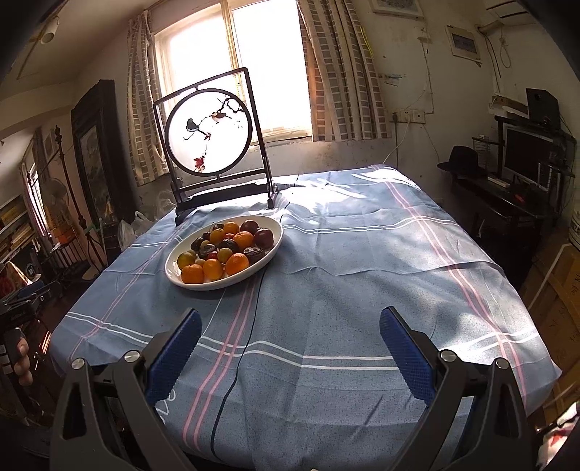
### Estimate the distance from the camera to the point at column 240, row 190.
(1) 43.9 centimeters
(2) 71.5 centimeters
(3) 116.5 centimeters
2

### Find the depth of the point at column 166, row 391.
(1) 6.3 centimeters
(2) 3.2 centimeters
1

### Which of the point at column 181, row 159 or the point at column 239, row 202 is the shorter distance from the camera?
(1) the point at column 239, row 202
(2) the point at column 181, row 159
2

